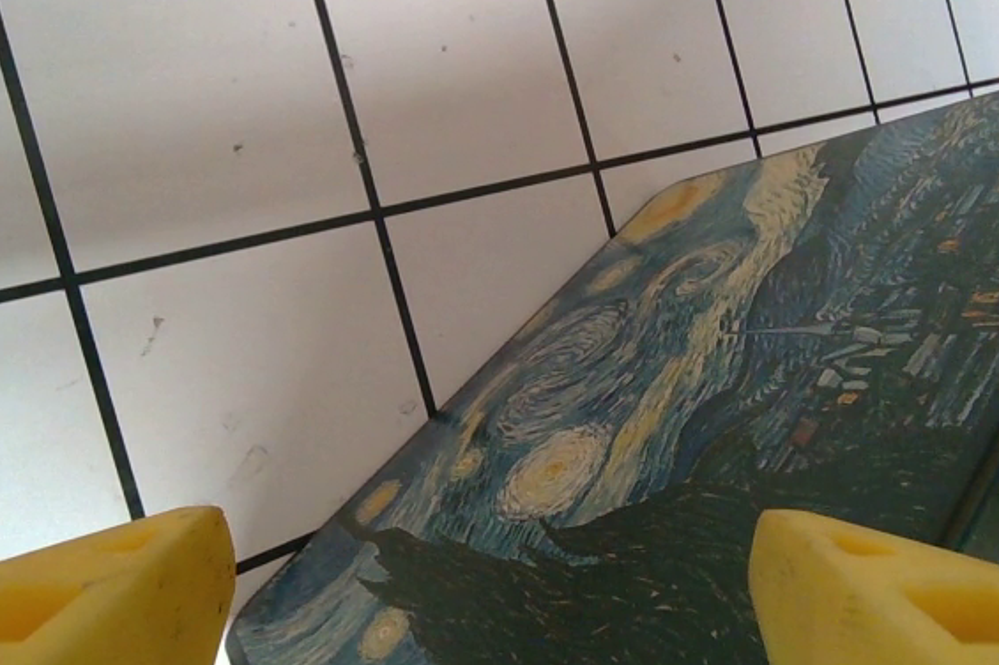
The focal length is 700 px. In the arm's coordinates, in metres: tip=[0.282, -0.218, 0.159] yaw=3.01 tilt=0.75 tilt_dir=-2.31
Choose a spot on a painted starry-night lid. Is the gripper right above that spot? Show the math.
Painted starry-night lid: pixel (716, 428)
Spot straight below the gripper: (269, 448)
Error right in the picture ≈ 0.063 m
Error up in the picture ≈ 0.011 m
Picture right, in the arm's axes = (cos(yaw), sin(yaw)) = (cos(3.01), sin(3.01)) = (-0.991, 0.131)
Picture up, in the arm's axes = (-sin(yaw), cos(yaw)) = (-0.131, -0.991)
Move = error right × picture right + error up × picture up = 0.063 × (-0.991, 0.131) + 0.011 × (-0.131, -0.991) = (-0.064, -0.003) m
Goal = tip + move = (0.282, -0.218) + (-0.064, -0.003) = (0.218, -0.221) m
Distance to move = √((-0.064)² + (-0.003)²) = 0.064 m
Lined up (within 0.02 m)? 0.064 ≥ 0.02, so no
